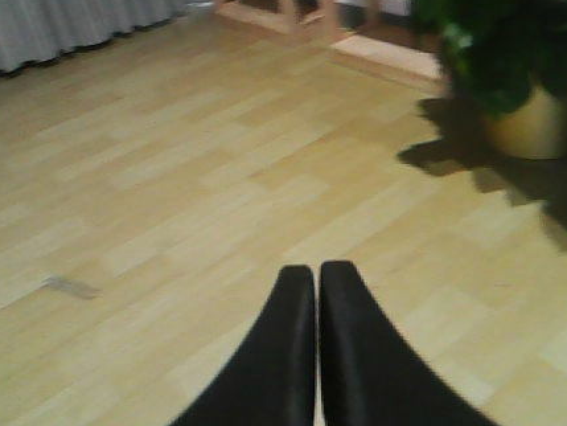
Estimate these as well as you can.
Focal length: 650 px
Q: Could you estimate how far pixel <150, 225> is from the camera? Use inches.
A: roughly 73.8 inches
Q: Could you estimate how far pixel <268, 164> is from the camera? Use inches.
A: roughly 80.3 inches
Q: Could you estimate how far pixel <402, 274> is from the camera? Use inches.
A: roughly 59.9 inches
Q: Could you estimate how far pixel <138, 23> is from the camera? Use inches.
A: roughly 130.8 inches
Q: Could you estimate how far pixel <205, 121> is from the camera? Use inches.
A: roughly 93.5 inches
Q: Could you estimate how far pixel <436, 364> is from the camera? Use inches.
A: roughly 51.2 inches
